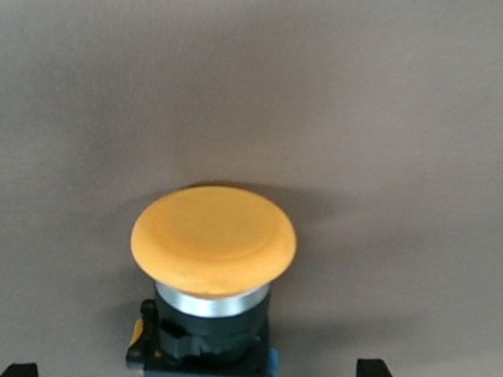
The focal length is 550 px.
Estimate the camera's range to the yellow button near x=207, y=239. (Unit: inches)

around 5.0 in

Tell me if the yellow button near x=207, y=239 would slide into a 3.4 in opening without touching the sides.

yes

